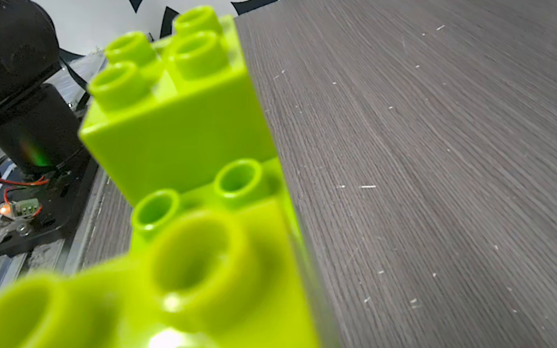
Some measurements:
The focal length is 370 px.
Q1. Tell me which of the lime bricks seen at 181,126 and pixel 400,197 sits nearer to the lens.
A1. the lime bricks seen at 181,126

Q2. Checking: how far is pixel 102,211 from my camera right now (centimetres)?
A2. 30.8 cm

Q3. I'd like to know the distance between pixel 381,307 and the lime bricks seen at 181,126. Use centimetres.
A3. 14.5 cm

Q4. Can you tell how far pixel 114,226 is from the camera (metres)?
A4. 0.292 m

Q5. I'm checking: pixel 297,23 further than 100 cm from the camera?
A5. no

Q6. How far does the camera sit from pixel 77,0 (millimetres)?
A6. 599 mm

